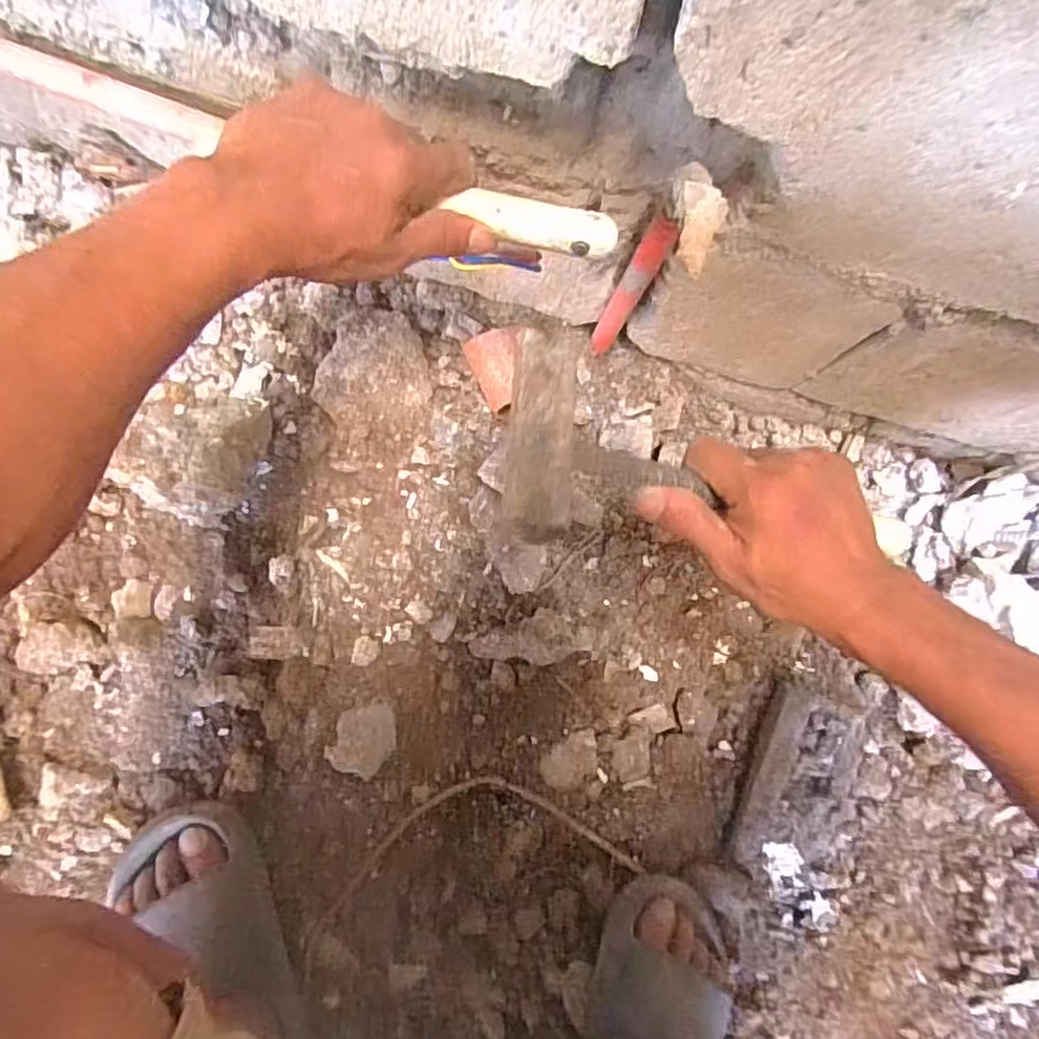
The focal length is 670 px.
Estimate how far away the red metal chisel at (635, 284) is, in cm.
56.2
